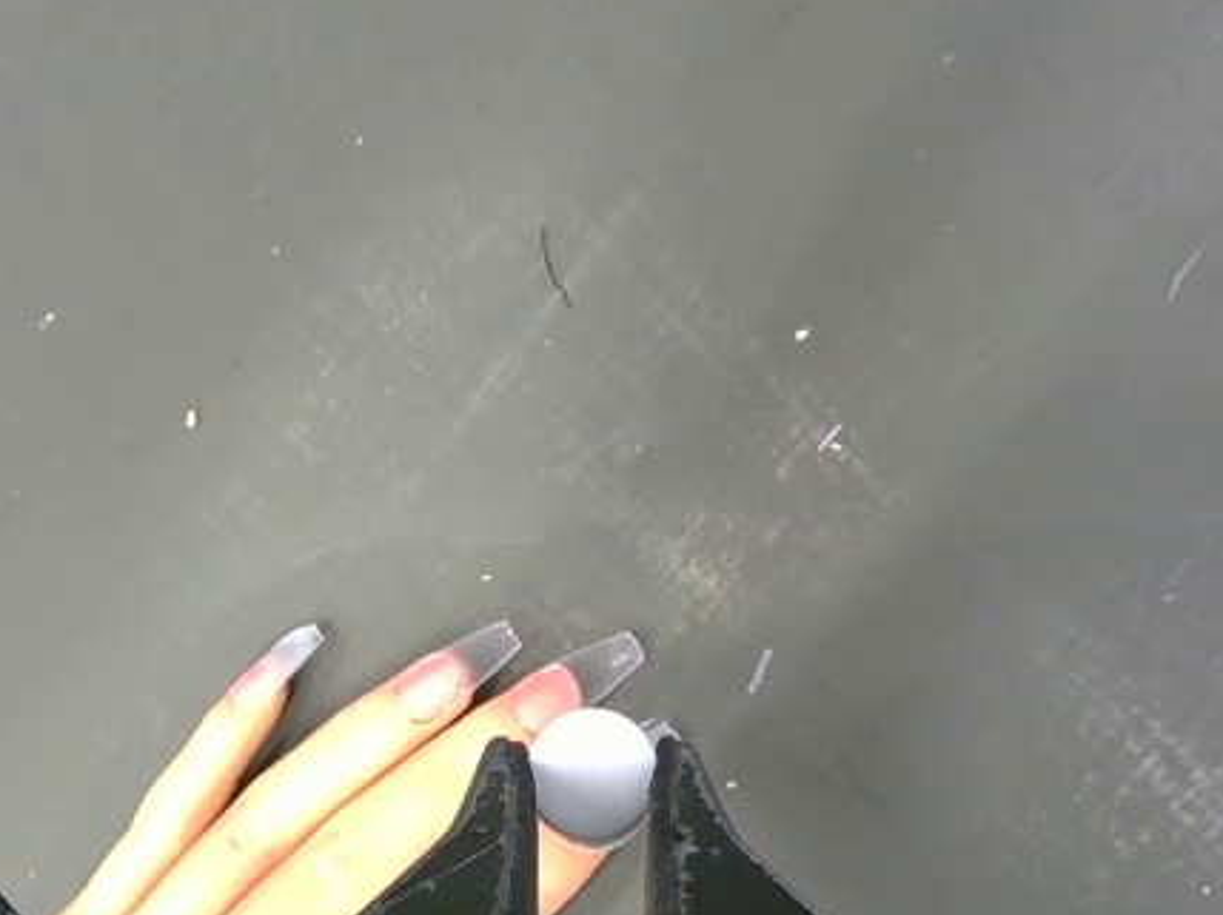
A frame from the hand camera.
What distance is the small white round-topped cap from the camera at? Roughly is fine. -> Approximately 13 centimeters.
